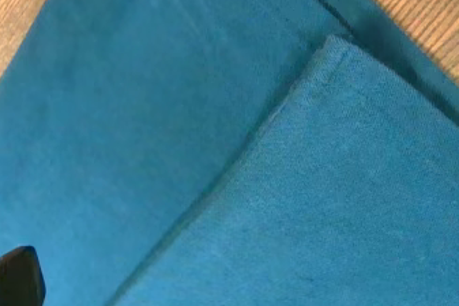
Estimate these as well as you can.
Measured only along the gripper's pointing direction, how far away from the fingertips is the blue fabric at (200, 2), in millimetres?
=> 166 mm in the pointing direction.
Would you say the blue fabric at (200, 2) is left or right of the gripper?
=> left
